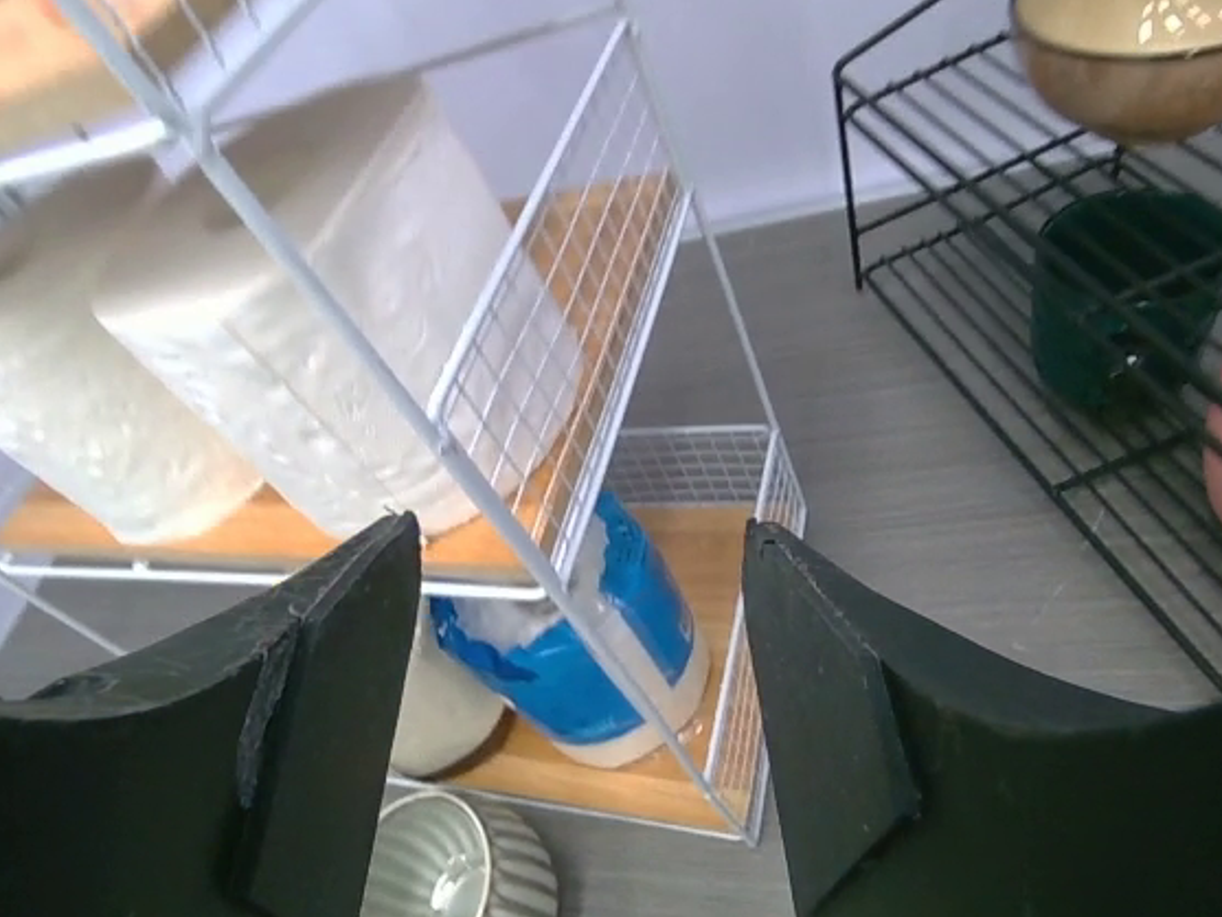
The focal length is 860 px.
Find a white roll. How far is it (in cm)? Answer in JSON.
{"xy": [1, 341], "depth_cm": 26.4}
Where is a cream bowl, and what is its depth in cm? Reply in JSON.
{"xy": [464, 889], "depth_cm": 44.0}
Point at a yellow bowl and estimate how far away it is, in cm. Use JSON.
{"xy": [1150, 23], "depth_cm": 41.7}
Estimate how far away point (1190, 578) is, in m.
0.416
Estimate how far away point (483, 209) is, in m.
0.246
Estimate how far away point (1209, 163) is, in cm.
56.4
